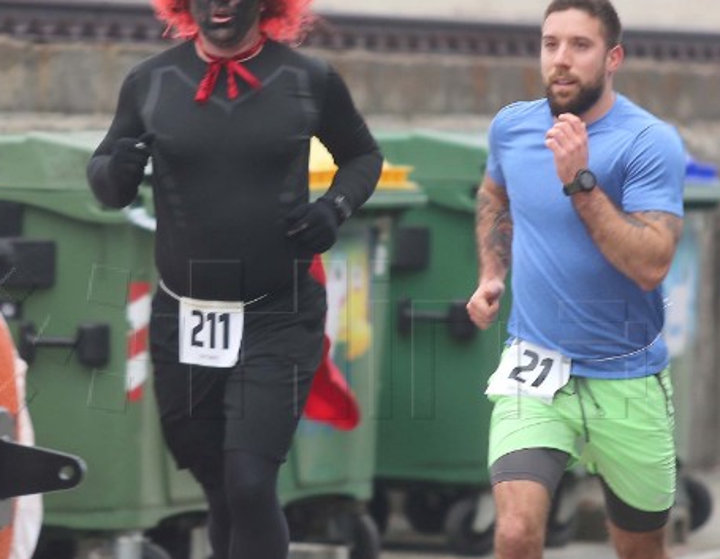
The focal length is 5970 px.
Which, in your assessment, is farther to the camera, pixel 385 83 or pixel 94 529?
pixel 385 83

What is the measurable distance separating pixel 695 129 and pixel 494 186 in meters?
19.4

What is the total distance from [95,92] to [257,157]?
35.7 feet

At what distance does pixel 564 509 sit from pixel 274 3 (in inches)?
415

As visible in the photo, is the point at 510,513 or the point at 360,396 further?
the point at 360,396

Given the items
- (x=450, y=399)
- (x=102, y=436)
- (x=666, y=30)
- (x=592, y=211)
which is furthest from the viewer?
(x=666, y=30)

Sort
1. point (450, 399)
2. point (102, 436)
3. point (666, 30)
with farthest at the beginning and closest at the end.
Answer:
point (666, 30)
point (450, 399)
point (102, 436)

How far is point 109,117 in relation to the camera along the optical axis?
85.7 ft

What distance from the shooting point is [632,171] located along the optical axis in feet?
43.7

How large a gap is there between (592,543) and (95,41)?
3.09 meters

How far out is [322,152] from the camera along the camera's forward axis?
22084 mm

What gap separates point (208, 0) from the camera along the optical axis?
1497cm

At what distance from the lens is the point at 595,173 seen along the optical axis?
43.6ft

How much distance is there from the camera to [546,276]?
1342 centimetres

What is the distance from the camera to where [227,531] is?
50.4 feet

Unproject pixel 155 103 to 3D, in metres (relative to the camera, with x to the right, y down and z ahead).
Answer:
(-0.52, -0.44, 15.07)

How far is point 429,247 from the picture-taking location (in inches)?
986

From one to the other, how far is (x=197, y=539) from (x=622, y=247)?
8.89 metres

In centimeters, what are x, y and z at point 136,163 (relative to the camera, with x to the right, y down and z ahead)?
(-55, -29, 1482)

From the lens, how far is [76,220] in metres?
21.1

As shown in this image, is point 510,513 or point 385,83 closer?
point 510,513

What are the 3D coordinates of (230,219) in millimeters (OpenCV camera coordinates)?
(-324, -150, 14929)

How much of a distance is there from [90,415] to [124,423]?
0.15 m
